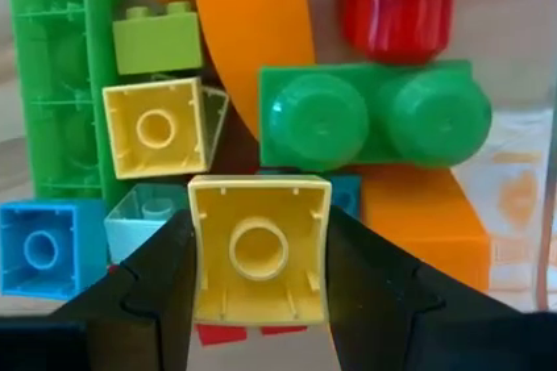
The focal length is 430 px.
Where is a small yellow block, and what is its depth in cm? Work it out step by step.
Pixel: (260, 249)
Edge pixels: (257, 326), (260, 176)
Size in pixels = √((260 − 257)² + (326 − 176)²) = 150 px
Real size ≈ 3.4 cm
Distance from the camera = focal length × real size ÷ size in pixels = 430 × 3.4 ÷ 150 = 9.7 cm
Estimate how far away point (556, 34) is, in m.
0.164
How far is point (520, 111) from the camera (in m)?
0.172
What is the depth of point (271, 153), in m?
0.127
